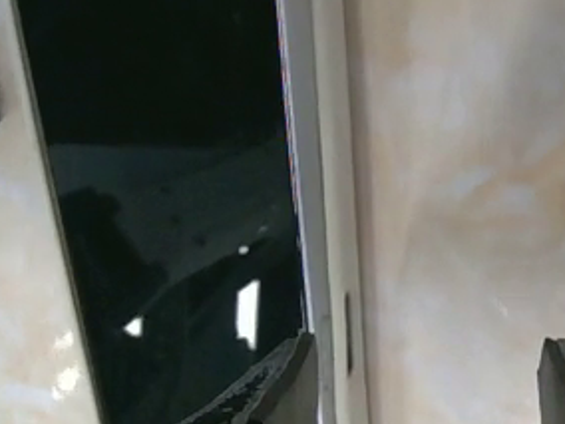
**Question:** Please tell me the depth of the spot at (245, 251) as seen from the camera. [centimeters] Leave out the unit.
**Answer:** 18.5

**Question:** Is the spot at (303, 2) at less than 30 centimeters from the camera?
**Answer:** Yes.

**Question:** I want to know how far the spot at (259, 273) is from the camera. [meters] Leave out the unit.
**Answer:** 0.185

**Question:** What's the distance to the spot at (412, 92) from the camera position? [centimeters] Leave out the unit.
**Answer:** 16.6

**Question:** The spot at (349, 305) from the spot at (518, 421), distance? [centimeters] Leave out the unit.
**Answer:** 4.4

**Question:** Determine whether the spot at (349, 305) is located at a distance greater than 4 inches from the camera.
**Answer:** Yes.

